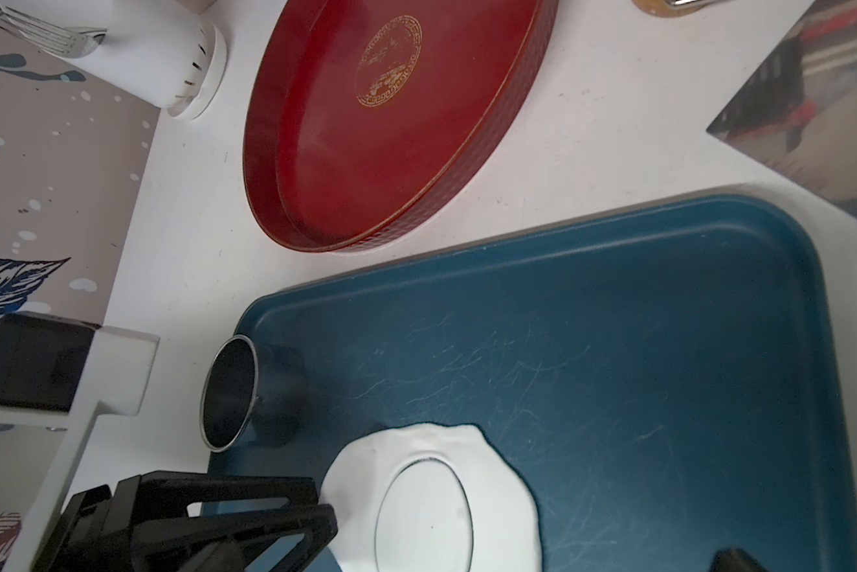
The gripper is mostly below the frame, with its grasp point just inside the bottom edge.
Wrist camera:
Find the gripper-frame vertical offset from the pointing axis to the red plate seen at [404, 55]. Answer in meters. Move the gripper 0.108 meters up.
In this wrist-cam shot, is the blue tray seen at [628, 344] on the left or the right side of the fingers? Right, judging by the image.
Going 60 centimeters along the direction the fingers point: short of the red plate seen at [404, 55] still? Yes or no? No.
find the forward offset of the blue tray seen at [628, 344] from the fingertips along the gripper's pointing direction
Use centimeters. 10.2 centimeters or so.
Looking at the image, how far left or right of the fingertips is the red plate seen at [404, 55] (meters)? Approximately 0.071 meters to the left.
